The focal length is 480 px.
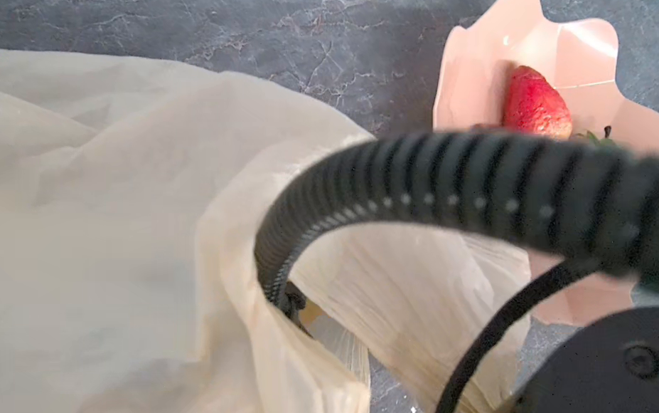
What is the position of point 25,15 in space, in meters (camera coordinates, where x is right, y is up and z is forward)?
(-0.177, 0.102, 0.284)

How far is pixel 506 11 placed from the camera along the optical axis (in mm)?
387

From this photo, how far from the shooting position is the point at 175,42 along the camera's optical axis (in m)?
0.321

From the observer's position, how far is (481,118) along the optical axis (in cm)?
41.3

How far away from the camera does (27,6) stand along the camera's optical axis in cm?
28.6

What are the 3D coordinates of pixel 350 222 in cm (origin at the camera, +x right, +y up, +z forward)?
(0.3, -0.2, 6.8)

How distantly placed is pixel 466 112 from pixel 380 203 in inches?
14.24

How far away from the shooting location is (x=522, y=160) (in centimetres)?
4.9

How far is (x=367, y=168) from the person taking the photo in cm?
6.1

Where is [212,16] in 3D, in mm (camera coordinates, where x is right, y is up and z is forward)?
(-80, 119, 339)

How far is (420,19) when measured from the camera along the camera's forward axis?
427mm

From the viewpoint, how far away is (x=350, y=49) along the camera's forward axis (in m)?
0.386

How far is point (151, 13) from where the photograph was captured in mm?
319
